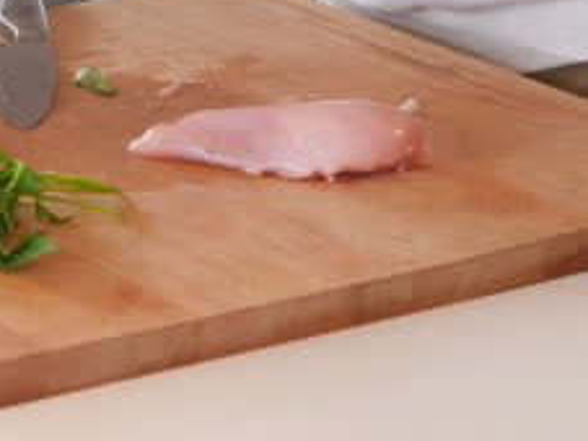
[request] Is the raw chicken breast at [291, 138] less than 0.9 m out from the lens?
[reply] no
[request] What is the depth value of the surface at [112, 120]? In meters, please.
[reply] 1.77 m
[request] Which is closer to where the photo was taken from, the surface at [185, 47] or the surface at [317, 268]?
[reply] the surface at [317, 268]
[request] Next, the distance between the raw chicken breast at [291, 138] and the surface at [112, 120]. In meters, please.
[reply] 0.11 m
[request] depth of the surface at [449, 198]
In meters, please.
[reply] 1.69 m
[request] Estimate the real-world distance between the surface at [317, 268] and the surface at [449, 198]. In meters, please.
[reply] 0.14 m
